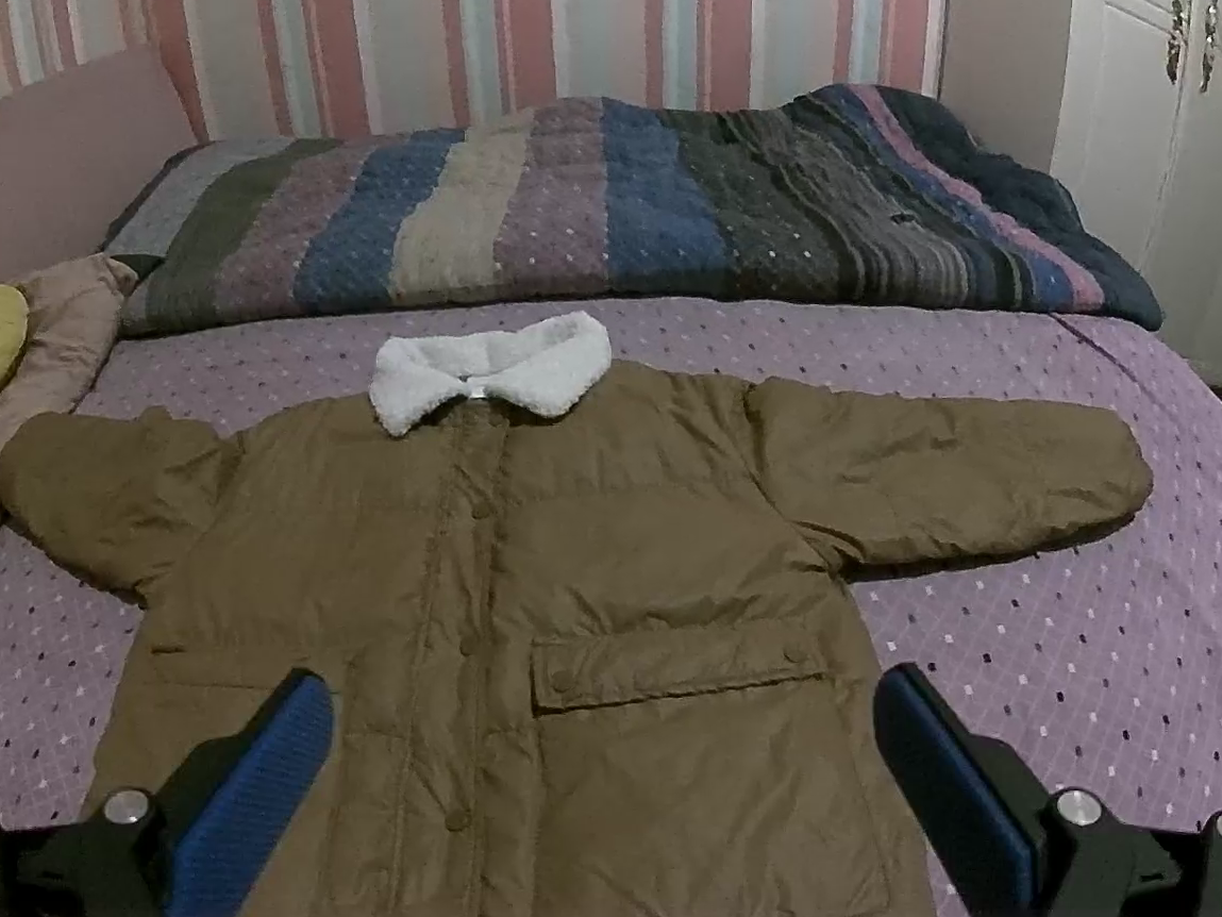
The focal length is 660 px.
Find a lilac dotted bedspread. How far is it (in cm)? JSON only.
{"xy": [1097, 682], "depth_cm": 41.3}
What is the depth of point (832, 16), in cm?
139.5
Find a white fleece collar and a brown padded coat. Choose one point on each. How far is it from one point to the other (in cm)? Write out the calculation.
White fleece collar: pixel (541, 365), depth ≈ 67.1 cm
Brown padded coat: pixel (606, 827), depth ≈ 34.7 cm
Difference in the image plane ≈ 32.7 cm
Depth difference = 67.1 − 34.7 = 32.4 cm
Total distance = √(difference in the image plane² + depth difference²) = √(32.7² + 32.4²) = 46.0 cm
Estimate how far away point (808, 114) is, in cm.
138.5
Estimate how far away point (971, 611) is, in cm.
49.0
